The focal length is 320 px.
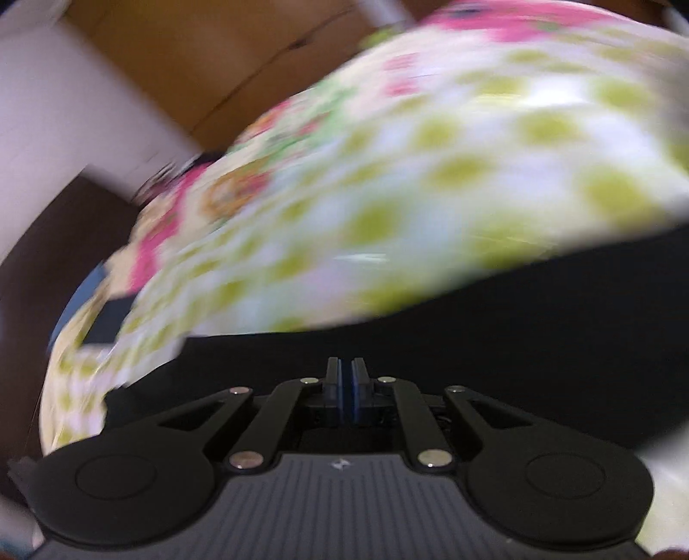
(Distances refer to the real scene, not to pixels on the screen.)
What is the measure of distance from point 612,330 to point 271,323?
299 millimetres

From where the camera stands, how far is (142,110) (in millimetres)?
1703

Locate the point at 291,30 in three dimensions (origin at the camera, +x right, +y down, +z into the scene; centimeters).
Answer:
(-30.5, -161.1, 146.1)

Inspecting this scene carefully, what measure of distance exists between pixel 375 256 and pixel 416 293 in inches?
2.72

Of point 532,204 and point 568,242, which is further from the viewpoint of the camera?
point 532,204

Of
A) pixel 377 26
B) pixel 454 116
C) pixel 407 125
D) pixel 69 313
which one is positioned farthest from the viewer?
pixel 377 26

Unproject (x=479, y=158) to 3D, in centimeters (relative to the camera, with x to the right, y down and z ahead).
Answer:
(13.5, -13.0, 27.2)

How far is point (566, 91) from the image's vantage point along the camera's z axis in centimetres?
22.9

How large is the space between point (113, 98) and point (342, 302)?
2382 millimetres

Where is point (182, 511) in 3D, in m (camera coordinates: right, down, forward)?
(-0.025, 0.034, 0.037)

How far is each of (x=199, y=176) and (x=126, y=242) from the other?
487 millimetres

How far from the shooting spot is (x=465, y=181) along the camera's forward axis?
0.267 metres

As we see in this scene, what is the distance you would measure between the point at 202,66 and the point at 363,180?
2.051 metres

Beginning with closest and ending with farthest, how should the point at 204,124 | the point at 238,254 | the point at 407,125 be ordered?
1. the point at 407,125
2. the point at 238,254
3. the point at 204,124

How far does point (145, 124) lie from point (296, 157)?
6.359ft

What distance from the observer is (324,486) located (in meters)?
0.049

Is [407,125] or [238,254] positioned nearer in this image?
[407,125]

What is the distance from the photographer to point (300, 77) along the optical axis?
1717 millimetres

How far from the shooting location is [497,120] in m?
0.281

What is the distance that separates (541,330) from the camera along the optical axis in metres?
0.158

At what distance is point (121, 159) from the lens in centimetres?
145.9

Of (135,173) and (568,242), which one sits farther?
(135,173)

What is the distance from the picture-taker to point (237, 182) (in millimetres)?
711
